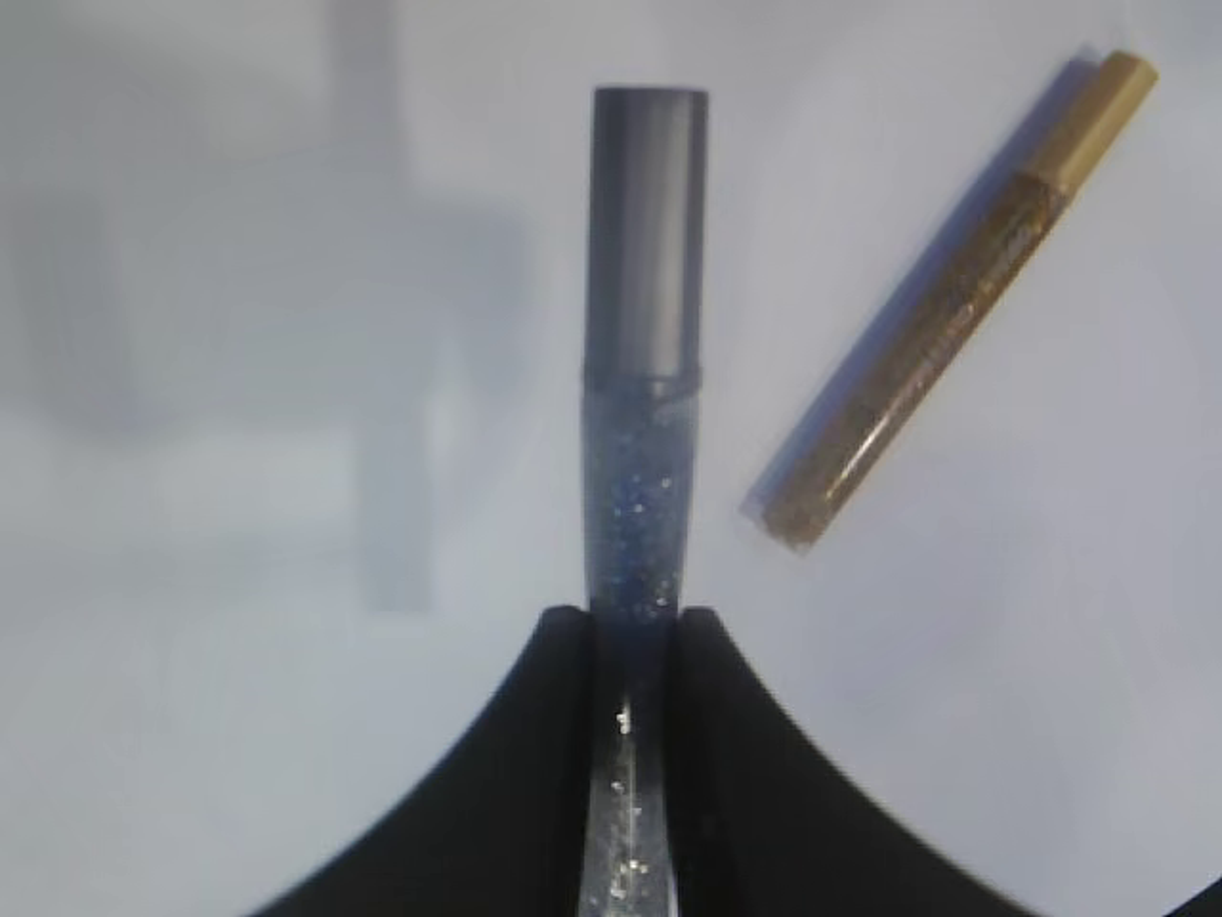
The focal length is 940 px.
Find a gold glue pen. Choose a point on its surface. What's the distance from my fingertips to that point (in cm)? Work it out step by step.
Where the fingertips would meet: at (630, 675), depth ≈ 12.0 cm
Gold glue pen: at (927, 339), depth ≈ 20.6 cm
Ahead = object depth − fingertip depth = 20.6 − 12.0 = 8.6 cm
Right of the fingertips ≈ 6.6 cm
Down from the fingertips ≈ -5.1 cm
Straight-line distance = √(ahead² + right² + down²) = √(8.6² + 6.6² + (-5.1)²) = 12.0 cm
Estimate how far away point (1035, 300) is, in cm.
21.7
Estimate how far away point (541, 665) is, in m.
0.10
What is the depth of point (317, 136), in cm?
18.6
